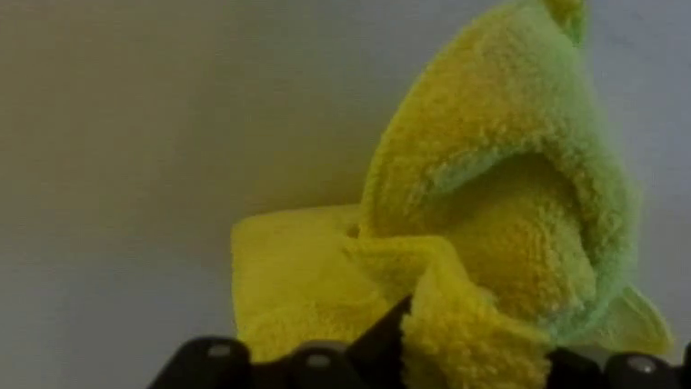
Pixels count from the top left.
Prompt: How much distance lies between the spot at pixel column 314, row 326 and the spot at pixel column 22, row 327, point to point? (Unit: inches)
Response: ~10.0 inches

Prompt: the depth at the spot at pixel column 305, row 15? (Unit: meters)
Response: ~0.257 meters

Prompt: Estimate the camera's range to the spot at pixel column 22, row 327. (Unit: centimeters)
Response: ~36.2 centimeters

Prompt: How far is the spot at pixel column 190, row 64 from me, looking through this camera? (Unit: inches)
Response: ~10.6 inches

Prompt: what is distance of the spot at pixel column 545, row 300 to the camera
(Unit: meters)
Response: ~0.146 meters

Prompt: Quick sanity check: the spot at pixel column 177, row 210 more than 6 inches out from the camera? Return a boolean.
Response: True

